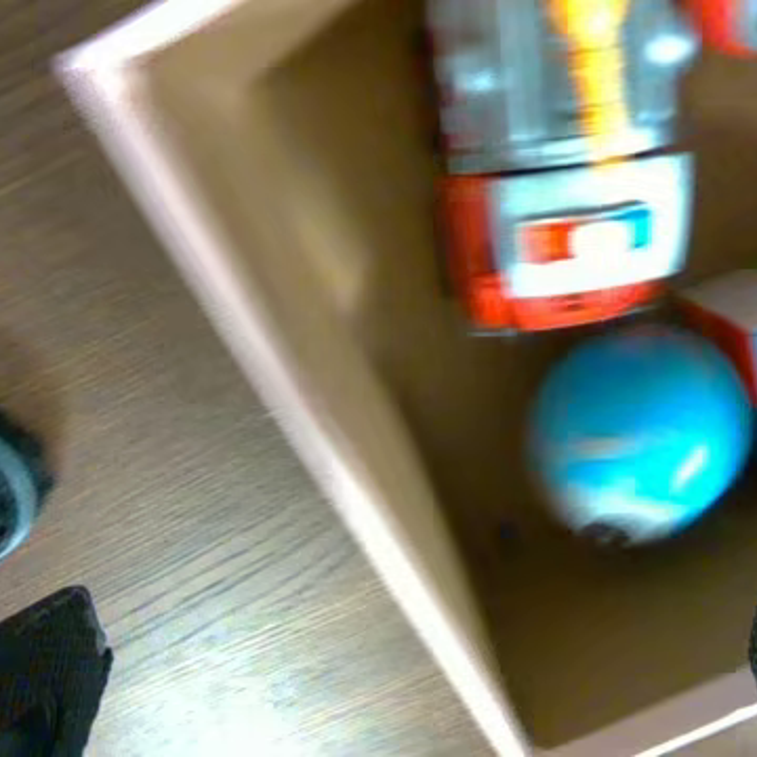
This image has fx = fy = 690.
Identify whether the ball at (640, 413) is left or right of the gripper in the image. right
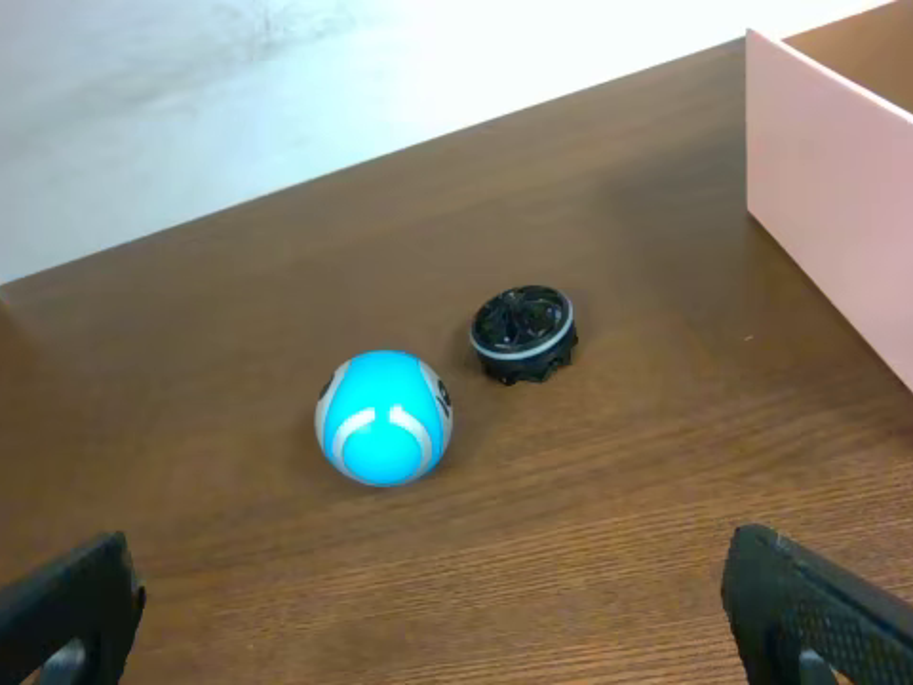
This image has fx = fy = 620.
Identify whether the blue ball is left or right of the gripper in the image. left
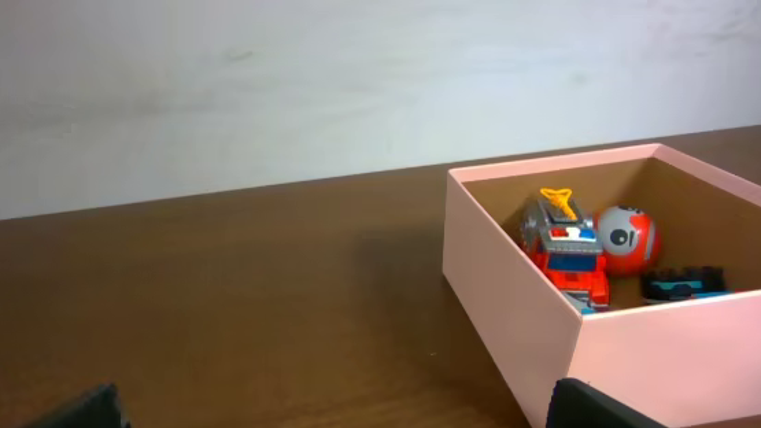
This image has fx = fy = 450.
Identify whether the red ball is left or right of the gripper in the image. right
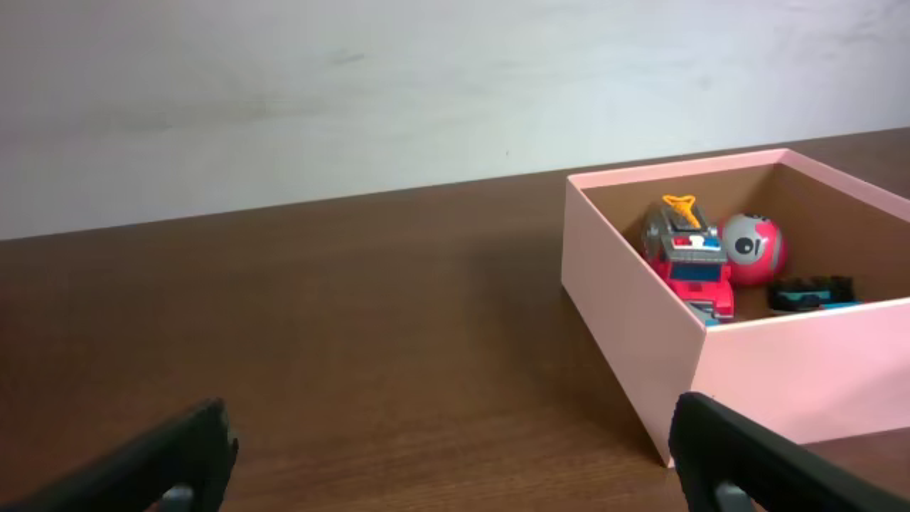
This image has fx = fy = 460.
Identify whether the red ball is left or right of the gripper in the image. right
